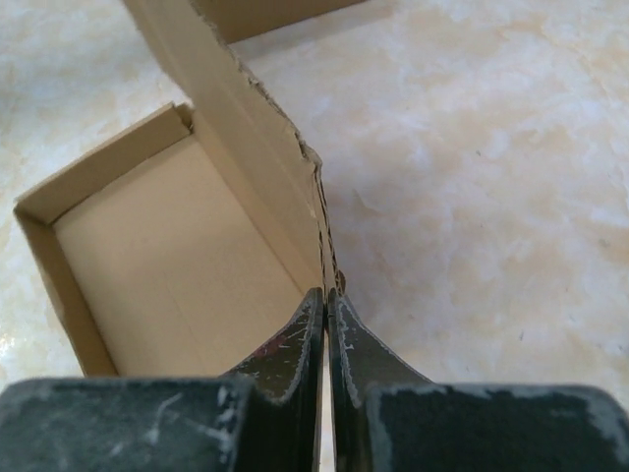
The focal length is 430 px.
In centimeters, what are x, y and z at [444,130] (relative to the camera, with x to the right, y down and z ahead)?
(9.7, -7.8, 30.9)

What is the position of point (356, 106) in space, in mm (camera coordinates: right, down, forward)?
(33, -100, 328)

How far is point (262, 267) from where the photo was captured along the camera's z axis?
29.1 cm

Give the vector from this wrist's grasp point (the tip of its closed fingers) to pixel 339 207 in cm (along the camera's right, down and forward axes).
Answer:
(1.3, -4.1, 15.1)

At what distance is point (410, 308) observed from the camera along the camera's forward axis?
26.8 centimetres

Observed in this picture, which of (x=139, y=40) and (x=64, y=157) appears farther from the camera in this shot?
(x=139, y=40)

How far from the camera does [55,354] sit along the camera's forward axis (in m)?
0.293

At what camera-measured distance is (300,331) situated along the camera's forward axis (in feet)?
0.332

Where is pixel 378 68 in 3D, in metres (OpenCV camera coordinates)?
(0.052, -0.134, 0.338)

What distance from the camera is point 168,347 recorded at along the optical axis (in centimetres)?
28.4

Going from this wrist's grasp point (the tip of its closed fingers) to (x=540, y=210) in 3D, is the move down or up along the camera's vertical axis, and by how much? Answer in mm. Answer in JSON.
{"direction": "up", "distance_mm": 38}

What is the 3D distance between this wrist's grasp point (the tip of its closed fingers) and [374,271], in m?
0.135

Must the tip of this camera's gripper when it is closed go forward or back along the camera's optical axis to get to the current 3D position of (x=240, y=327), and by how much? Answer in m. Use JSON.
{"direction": "forward", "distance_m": 0.133}

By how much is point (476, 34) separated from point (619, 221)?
183 millimetres

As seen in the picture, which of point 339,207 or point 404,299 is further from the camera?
point 339,207

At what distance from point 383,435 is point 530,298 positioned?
0.263 metres

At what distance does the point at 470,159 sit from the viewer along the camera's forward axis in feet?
0.977

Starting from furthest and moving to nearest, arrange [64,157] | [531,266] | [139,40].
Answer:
[139,40] > [64,157] > [531,266]

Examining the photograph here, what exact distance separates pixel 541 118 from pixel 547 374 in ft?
0.591

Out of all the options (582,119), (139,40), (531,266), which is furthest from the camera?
(139,40)

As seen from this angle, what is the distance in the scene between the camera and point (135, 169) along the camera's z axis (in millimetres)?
332

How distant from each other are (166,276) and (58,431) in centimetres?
28.3

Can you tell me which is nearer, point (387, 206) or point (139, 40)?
point (387, 206)

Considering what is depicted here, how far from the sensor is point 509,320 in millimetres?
255

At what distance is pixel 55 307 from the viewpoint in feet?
0.934

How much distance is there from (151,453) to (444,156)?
30.0cm

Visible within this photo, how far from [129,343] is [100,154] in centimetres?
13.5
